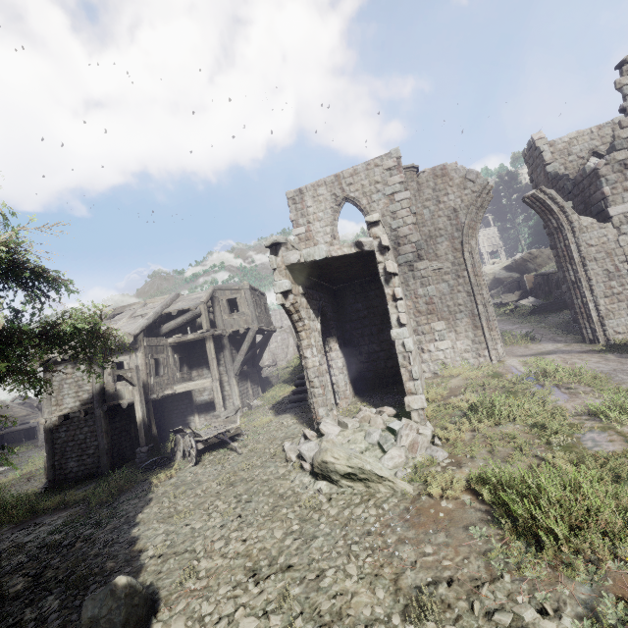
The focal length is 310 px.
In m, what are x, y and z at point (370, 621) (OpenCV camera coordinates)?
(0.69, 3.78, 3.86)

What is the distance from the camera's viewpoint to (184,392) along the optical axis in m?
19.8

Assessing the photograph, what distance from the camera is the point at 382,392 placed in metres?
13.6

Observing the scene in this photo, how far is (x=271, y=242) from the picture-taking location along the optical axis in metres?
10.1

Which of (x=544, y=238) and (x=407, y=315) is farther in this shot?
(x=544, y=238)

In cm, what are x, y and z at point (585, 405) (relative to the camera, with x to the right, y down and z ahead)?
(667, 226, 772)

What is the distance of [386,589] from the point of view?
424 cm

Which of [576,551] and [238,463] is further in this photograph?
[238,463]

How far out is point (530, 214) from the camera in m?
51.8

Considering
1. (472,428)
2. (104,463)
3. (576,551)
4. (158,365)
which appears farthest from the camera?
(158,365)

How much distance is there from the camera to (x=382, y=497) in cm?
628

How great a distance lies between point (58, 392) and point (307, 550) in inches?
637

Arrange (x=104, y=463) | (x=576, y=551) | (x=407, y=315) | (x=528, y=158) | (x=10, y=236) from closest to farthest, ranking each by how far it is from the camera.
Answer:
(x=576, y=551) → (x=10, y=236) → (x=407, y=315) → (x=104, y=463) → (x=528, y=158)

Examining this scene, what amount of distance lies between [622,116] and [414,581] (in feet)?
80.5

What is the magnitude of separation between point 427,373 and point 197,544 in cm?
1088

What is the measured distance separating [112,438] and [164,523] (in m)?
9.95

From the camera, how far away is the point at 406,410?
30.3 ft

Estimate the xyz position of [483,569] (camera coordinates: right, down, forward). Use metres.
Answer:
(2.26, 3.41, 4.18)

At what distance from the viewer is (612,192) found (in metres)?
12.5

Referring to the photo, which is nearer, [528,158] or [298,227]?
[298,227]

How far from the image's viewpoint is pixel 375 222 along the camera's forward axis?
33.6 feet

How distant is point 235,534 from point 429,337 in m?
10.8

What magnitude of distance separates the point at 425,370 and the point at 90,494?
13.5 meters
